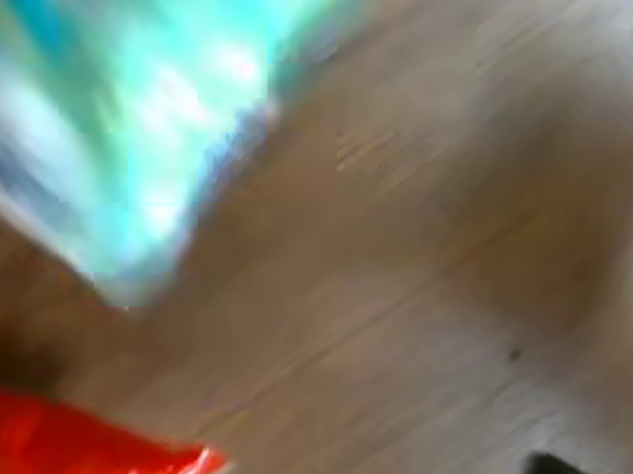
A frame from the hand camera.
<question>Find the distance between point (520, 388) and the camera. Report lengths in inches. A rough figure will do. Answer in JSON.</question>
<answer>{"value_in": 9}</answer>
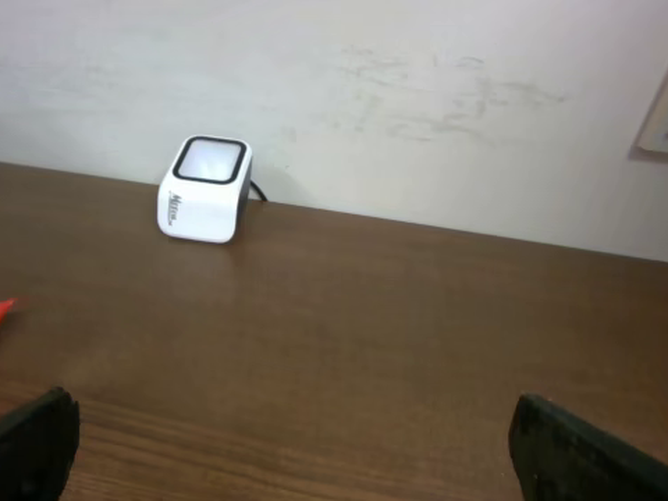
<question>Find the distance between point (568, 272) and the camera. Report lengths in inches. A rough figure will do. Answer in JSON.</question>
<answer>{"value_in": 22}</answer>
